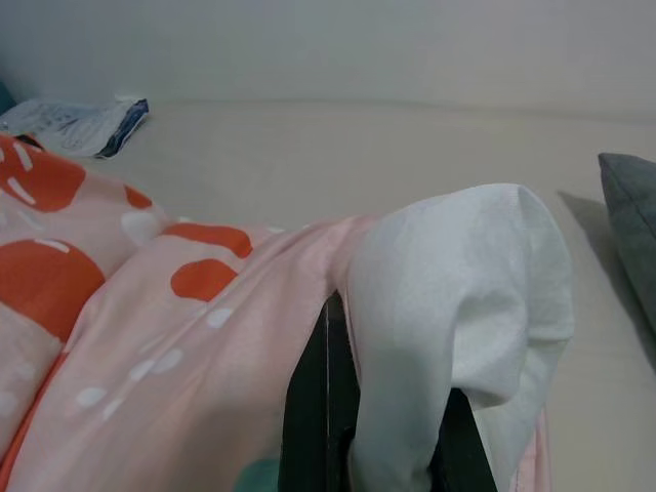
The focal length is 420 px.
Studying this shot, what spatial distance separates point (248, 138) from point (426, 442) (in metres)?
0.792

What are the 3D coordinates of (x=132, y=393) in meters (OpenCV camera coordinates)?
(-0.065, 0.050, 0.137)

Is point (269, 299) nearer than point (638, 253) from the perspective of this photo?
Yes

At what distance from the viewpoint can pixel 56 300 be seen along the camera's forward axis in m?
0.165

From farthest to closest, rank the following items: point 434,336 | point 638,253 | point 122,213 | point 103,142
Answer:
point 103,142, point 638,253, point 122,213, point 434,336

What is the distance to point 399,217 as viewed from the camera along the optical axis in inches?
3.24

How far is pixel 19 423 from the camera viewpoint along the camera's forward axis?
0.442 feet

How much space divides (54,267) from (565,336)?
0.190 m

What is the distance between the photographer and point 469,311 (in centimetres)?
7.0

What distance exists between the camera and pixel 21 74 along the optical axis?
948 millimetres

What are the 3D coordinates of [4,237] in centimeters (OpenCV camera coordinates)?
(-13.2, -0.2, 16.8)

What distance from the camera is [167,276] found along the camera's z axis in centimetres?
19.3

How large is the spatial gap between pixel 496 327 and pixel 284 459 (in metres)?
0.042

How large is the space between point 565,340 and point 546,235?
37mm

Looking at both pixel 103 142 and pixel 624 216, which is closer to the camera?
pixel 624 216

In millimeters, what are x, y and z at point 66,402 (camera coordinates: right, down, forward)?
(-89, 55, 140)

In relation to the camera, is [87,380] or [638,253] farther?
[638,253]

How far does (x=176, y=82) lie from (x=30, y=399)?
0.907 metres

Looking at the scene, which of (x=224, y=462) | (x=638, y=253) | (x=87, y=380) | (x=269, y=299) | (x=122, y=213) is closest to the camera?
(x=224, y=462)

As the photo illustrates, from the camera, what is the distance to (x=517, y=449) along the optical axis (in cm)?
10.4

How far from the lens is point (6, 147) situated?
199 mm

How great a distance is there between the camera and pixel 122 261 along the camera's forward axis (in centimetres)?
20.7

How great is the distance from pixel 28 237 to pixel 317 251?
131 millimetres
